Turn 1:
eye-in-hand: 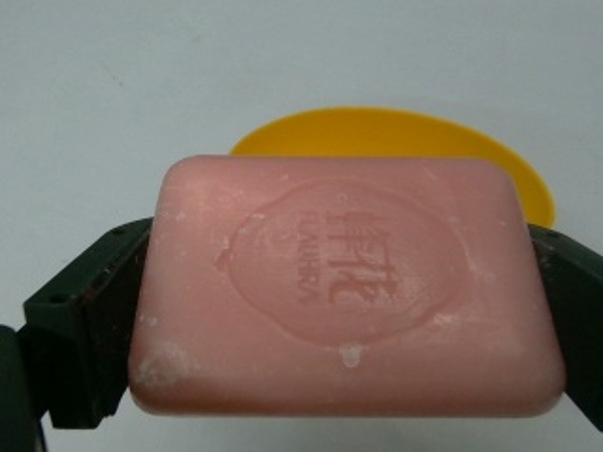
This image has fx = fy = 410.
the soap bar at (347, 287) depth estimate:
7.2 cm.
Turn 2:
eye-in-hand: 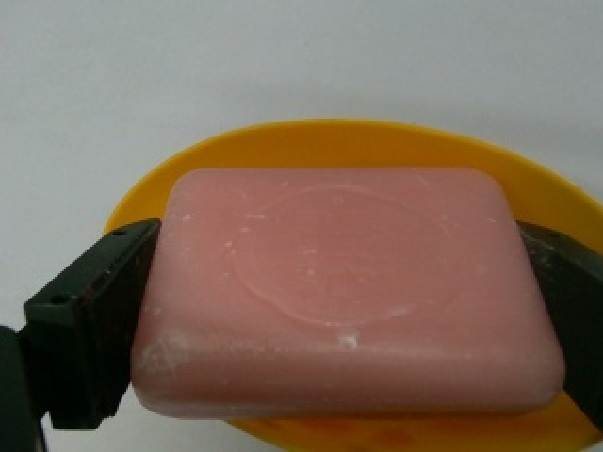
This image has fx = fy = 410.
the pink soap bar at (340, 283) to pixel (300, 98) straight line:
12.2 cm.
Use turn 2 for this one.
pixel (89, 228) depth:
18.0 cm.
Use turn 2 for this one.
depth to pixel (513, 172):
8.3 cm.
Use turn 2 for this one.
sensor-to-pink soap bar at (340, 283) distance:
7.3 cm.
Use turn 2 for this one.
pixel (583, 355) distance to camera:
7.2 cm.
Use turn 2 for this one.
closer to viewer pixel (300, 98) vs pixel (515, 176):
Pixel (515, 176).
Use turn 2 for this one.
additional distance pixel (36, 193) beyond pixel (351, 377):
12.7 cm.
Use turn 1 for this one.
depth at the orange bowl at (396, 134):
18.0 cm.
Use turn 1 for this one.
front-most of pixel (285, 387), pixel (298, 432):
Pixel (285, 387).
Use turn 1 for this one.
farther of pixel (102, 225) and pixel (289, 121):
Pixel (102, 225).
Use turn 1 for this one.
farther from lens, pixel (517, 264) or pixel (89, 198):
Pixel (89, 198).
